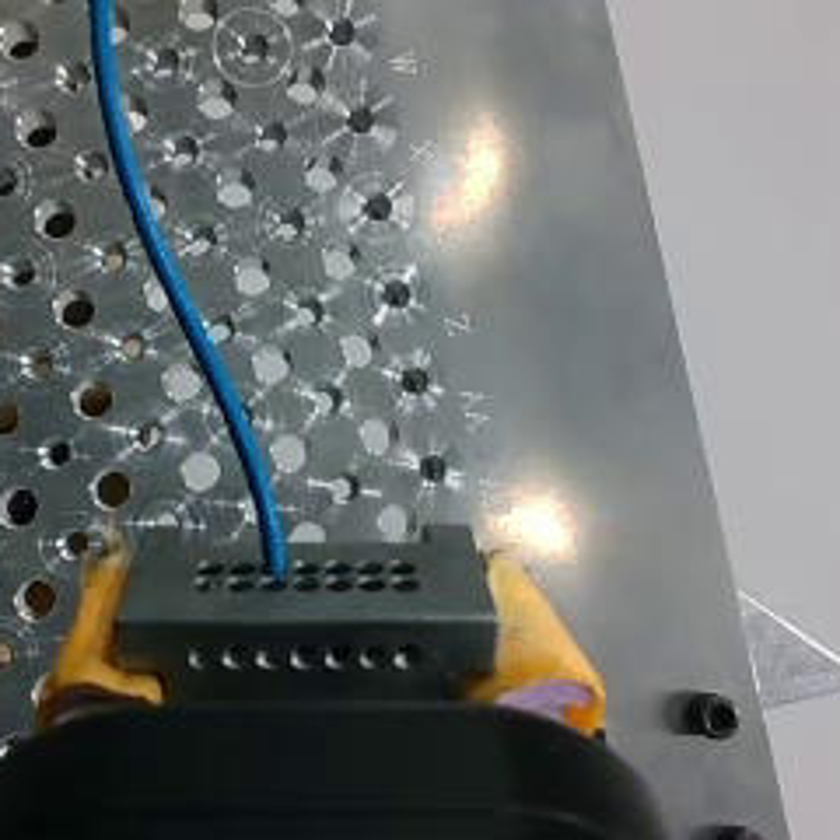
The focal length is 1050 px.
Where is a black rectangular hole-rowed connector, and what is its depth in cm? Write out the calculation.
Position in the image: (369, 628)
Edge pixels: (116, 620), (490, 611)
Size in pixels = sqrt((490 - 116)^2 + (620 - 611)^2) = 374 px
Actual size ≈ 3.7 cm
Depth = focal length * actual size / size in pixels = 1050 * 3.7 / 374 = 10.4 cm
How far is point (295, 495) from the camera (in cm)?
23.1
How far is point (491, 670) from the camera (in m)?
0.105
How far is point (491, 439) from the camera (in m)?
0.235
